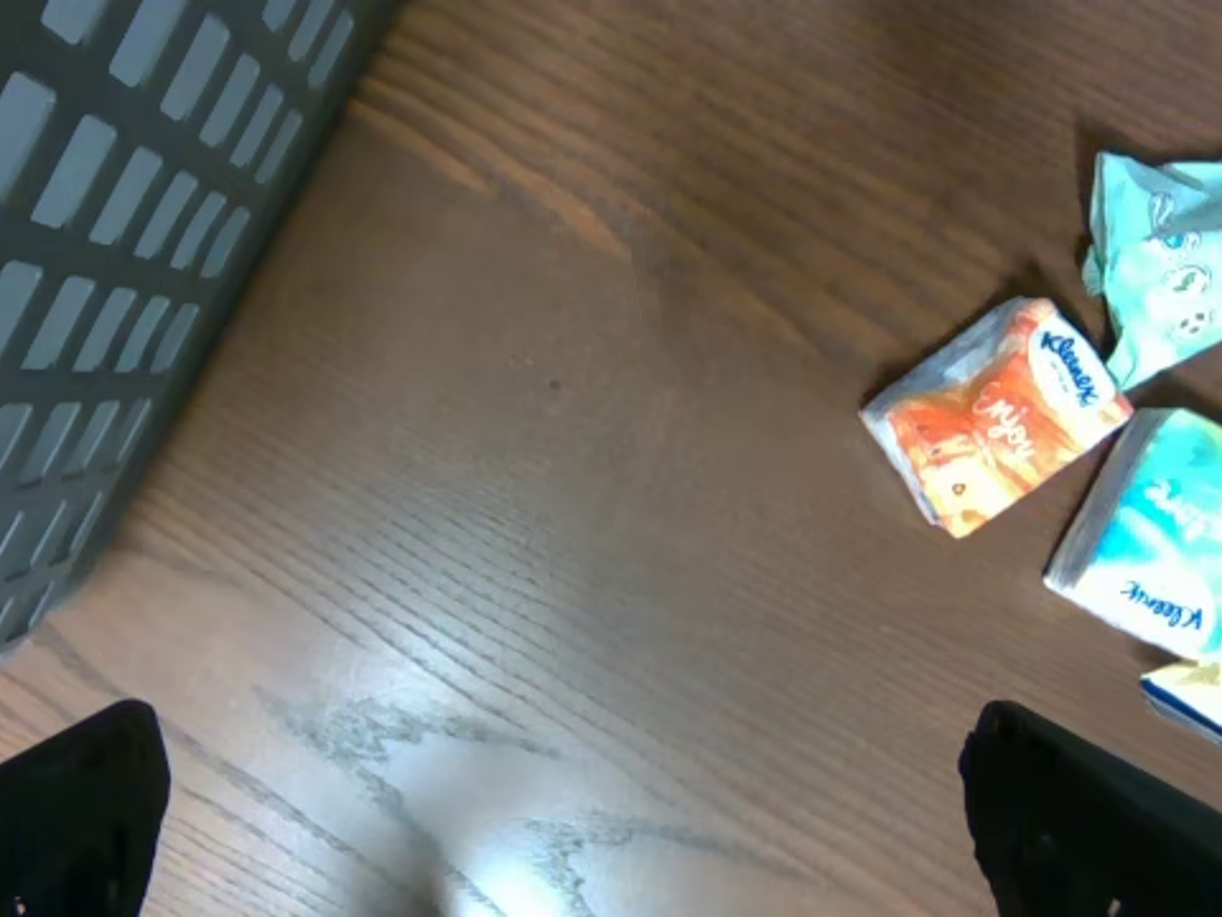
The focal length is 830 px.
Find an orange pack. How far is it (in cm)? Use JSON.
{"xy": [1004, 406], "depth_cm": 27.4}
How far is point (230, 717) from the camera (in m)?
0.33
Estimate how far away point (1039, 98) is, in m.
0.30
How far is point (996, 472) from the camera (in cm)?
27.7
